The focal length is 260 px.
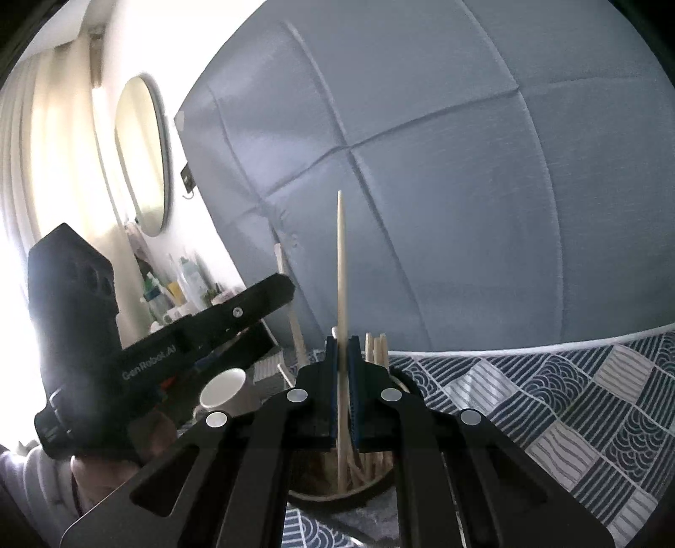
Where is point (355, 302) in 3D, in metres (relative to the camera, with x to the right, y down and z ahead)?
(0.029, 0.035, 0.403)

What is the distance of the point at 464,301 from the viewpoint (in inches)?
11.71

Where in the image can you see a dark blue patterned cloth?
(569, 405)

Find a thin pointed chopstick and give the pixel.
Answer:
(341,261)

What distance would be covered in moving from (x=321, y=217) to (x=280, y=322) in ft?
0.943

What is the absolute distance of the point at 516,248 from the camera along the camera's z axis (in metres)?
0.229

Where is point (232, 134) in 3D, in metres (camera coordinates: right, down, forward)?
(-0.178, -0.249, 0.367)

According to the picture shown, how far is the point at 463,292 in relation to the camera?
293mm

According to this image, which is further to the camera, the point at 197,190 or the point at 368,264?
the point at 197,190

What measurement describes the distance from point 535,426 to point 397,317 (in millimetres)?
247

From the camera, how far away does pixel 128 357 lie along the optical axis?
0.065 meters

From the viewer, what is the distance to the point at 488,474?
4.3 cm

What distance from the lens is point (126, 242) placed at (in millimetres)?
849

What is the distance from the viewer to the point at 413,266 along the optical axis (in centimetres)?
31.4

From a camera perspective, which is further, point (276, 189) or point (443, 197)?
point (276, 189)

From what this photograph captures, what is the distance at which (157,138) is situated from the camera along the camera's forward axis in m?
0.475

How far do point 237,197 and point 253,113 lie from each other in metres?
0.163

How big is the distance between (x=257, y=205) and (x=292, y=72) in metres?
0.228

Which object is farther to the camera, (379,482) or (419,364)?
(419,364)
